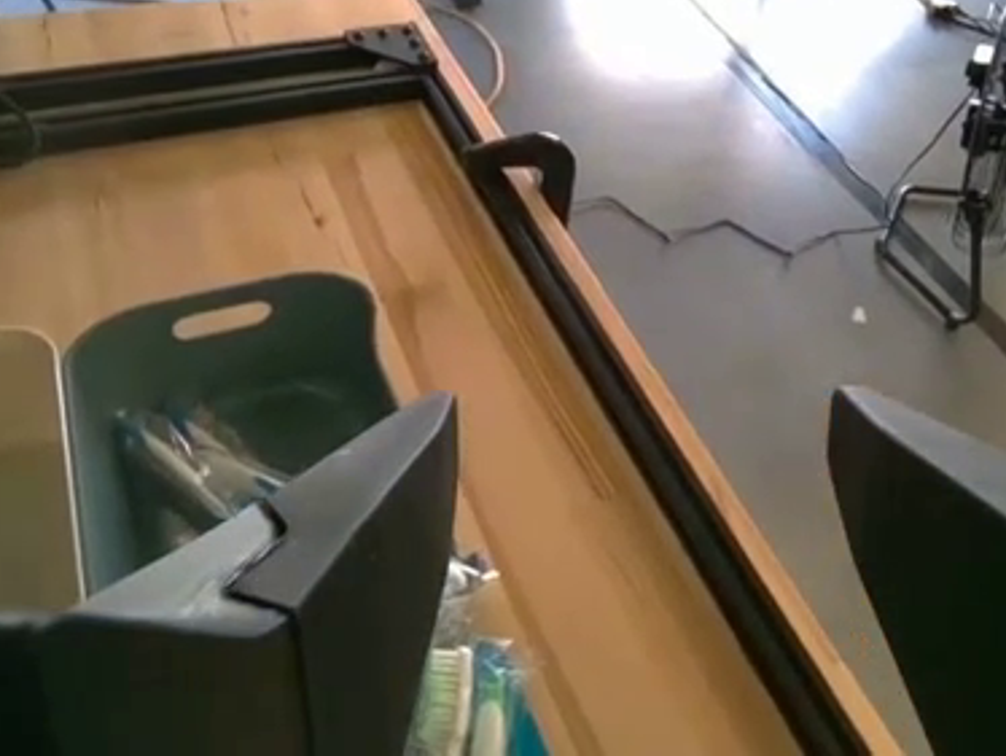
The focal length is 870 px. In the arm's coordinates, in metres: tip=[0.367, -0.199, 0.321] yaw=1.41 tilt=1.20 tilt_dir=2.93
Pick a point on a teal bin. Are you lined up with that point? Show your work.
Teal bin: at (256, 351)
Going straight down, the gripper lands: below the picture
Gap right in the picture ≈ -0.147 m
Gap up in the picture ≈ 0.241 m
Picture right, in the arm's axes = (cos(yaw), sin(yaw)) = (cos(1.41), sin(1.41)) = (0.160, 0.987)
Picture up, in the arm's axes = (-sin(yaw), cos(yaw)) = (-0.987, 0.160)
Move = gap right * picture right + gap up * picture up = -0.147 * (0.160, 0.987) + 0.241 * (-0.987, 0.160) = (-0.261, -0.107) m
Goal = tip + move = (0.367, -0.199) + (-0.261, -0.107) = (0.106, -0.306) m
Length of the move = sqrt((-0.261)^2 + (-0.107)^2) = 0.282 m
Lined up (within 0.02 m)? 0.282 >= 0.02, so no
